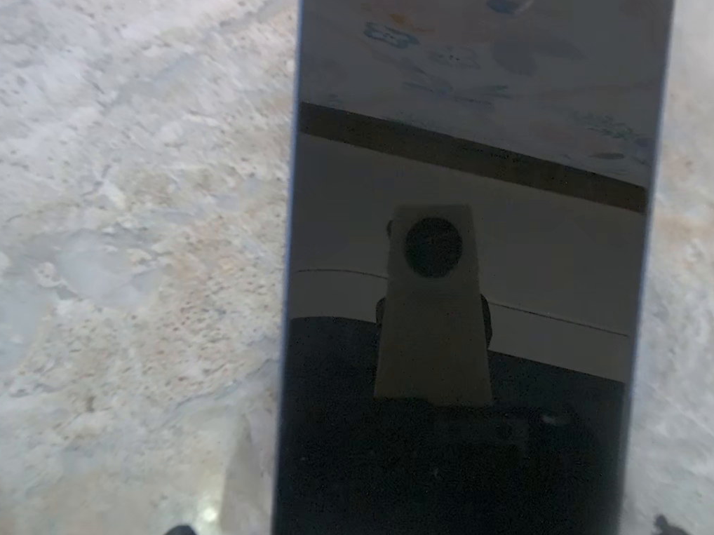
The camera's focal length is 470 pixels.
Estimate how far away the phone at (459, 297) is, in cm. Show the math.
Physical span ~ 7.0 cm
Edges: (286, 285), (639, 311)
Apparent span = sqrt((639 - 286)**2 + (311 - 285)**2) = 354 px
Depth = focal length * physical span / apparent span = 470 * 7.0 / 354 = 9.3 cm
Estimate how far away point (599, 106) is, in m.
0.091
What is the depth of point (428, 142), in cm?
9.2
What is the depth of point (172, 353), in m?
0.104
